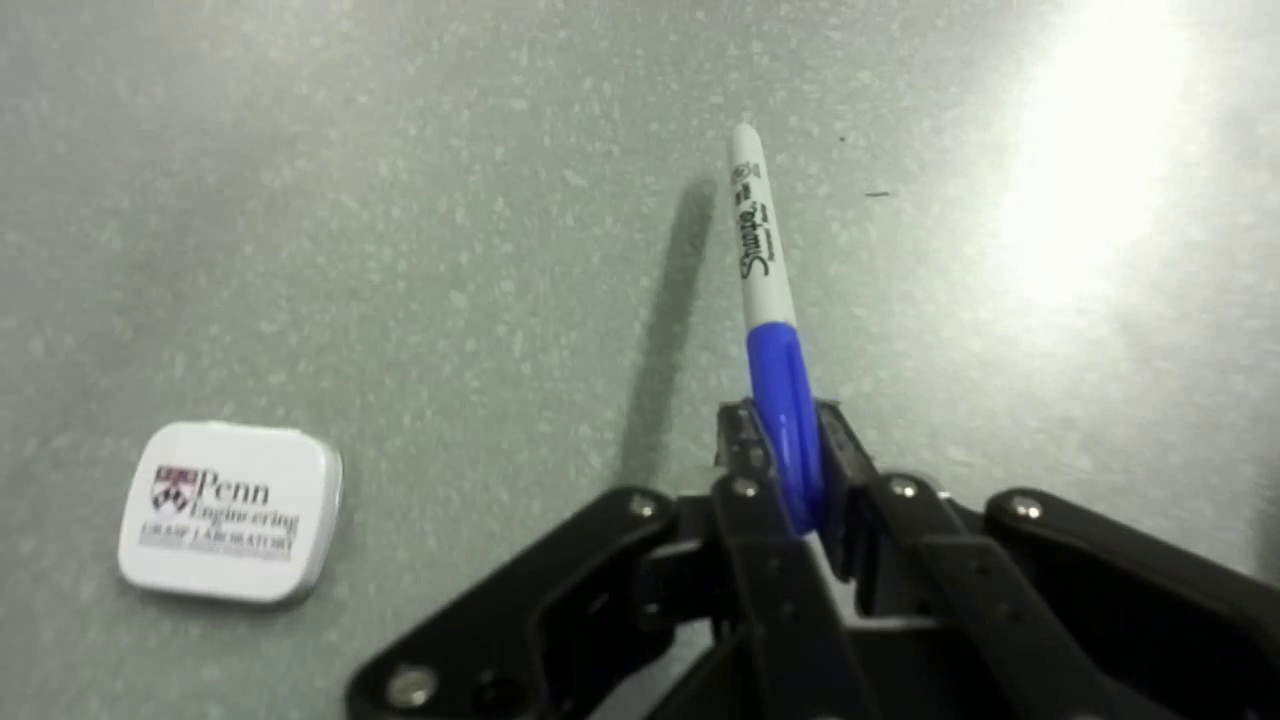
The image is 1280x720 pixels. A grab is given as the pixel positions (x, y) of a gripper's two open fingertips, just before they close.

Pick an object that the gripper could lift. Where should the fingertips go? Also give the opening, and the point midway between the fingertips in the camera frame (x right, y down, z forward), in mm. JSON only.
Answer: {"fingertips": [[120, 503], [370, 519]], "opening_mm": 81, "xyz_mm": [-125, 46, 229]}

